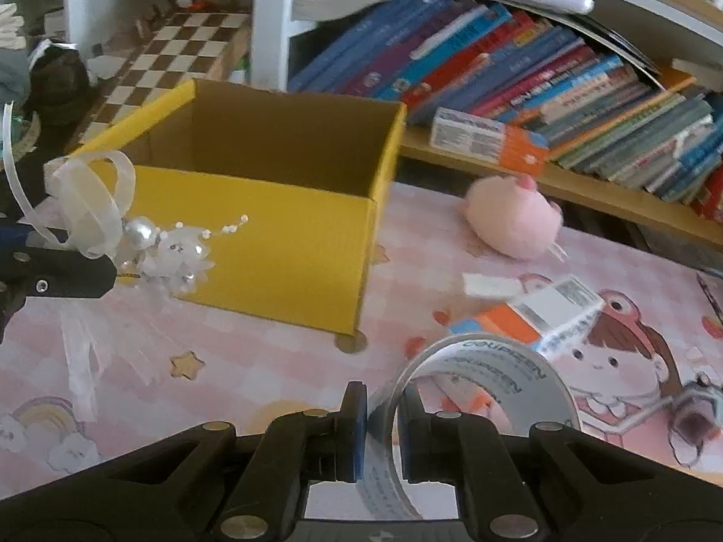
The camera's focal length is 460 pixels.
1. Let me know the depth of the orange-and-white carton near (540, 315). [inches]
12.6 inches
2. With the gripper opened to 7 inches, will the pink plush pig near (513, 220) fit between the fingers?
yep
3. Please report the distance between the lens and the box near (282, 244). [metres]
0.301 metres
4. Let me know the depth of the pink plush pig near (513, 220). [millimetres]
417 millimetres
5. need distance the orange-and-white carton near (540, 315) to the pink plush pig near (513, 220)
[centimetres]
12.9 centimetres
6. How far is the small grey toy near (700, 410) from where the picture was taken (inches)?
11.3 inches
